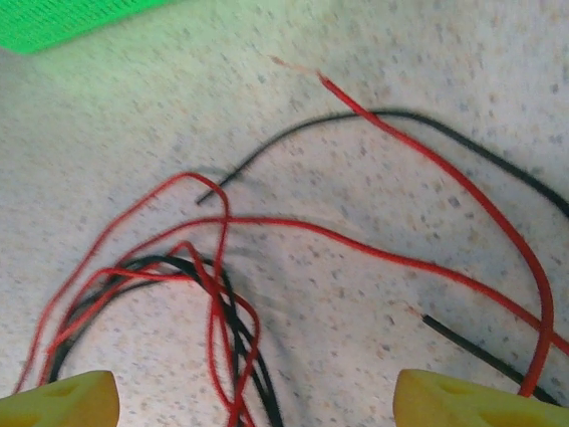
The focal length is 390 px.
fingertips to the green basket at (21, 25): 33 cm
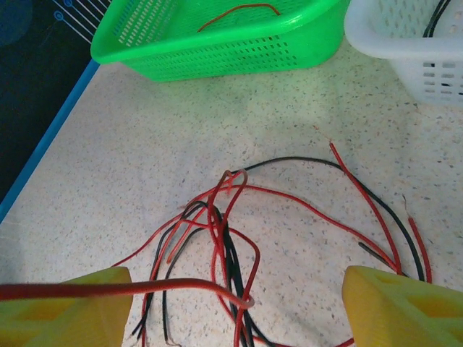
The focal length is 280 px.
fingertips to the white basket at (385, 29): 21 cm
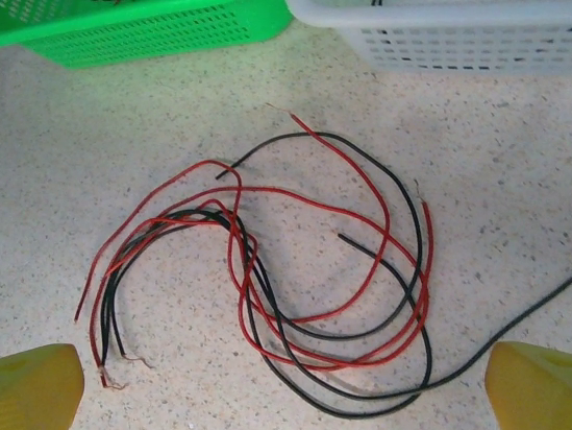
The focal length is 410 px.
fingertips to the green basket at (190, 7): 30 cm
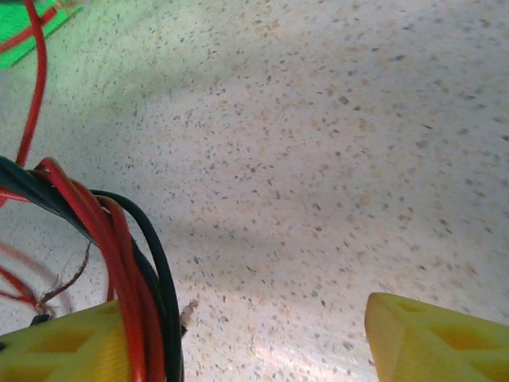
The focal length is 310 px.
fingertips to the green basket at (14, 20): 31 cm
